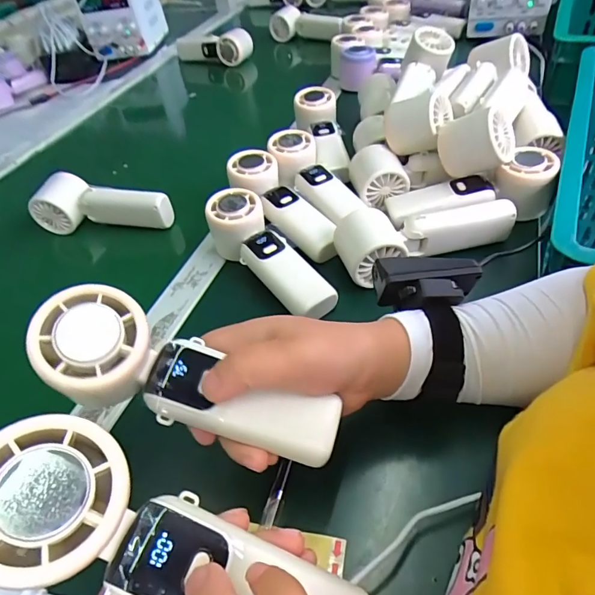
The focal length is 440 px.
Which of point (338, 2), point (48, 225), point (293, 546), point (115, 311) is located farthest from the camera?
point (338, 2)

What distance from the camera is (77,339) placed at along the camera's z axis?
216 millimetres

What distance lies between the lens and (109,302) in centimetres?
22.7

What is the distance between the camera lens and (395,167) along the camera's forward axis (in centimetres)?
45.1

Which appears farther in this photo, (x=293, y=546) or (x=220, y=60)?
(x=220, y=60)

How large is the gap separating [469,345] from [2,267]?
137.2 cm

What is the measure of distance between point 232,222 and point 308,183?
0.355ft

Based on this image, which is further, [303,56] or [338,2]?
[338,2]

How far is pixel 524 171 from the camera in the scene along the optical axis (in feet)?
1.36

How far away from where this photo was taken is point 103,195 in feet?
1.67

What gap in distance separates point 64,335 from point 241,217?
0.24 metres

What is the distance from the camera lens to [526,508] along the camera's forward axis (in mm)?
179

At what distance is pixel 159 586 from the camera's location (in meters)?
0.16

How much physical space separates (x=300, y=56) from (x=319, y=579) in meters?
1.00

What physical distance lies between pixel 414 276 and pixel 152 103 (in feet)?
3.25

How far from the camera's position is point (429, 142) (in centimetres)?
45.0

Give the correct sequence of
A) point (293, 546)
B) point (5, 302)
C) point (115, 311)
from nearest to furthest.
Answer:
point (293, 546) → point (115, 311) → point (5, 302)

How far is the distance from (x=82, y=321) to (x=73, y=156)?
1.13 metres

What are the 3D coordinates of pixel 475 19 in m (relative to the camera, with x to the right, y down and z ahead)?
(0.310, -0.485, 0.764)

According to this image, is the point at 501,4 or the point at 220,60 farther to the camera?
the point at 220,60

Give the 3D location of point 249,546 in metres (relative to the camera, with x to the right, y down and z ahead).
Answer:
(-0.020, 0.103, 0.182)

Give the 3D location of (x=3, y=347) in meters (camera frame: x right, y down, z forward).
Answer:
(-0.835, 0.141, 1.244)

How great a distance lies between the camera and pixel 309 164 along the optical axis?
498 mm
